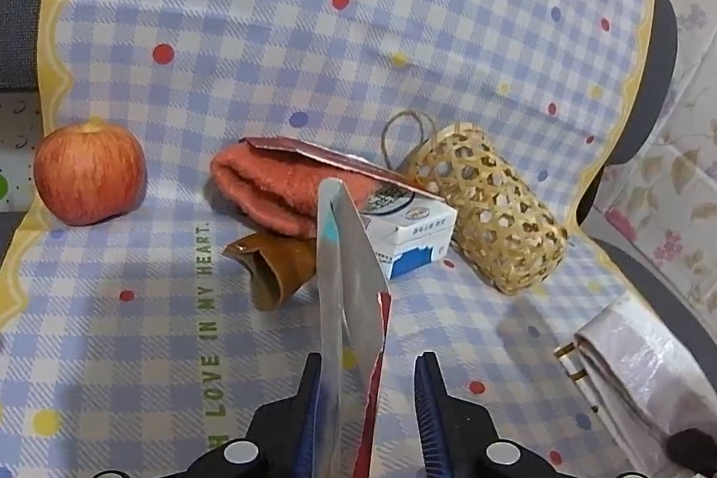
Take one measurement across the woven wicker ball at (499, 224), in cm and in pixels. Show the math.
Actual size ≈ 14.7 cm
Edge pixels: (429, 139), (544, 278)
Size in pixels = √((544 − 429)² + (278 − 139)²) = 180 px
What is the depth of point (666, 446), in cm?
18.8
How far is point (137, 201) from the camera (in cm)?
28.4
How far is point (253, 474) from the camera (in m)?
0.073
